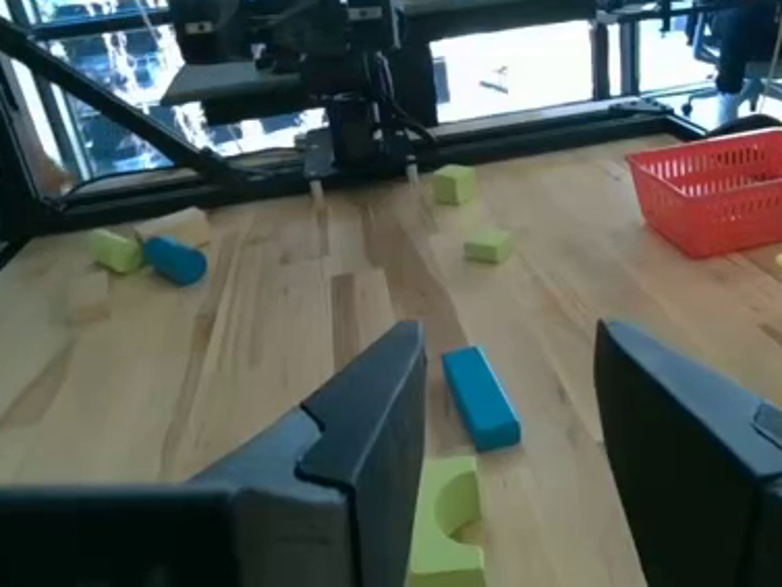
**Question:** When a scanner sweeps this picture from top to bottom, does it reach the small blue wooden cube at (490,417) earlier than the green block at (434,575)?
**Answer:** yes

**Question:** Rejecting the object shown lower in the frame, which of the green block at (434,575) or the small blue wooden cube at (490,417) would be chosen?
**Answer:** the small blue wooden cube

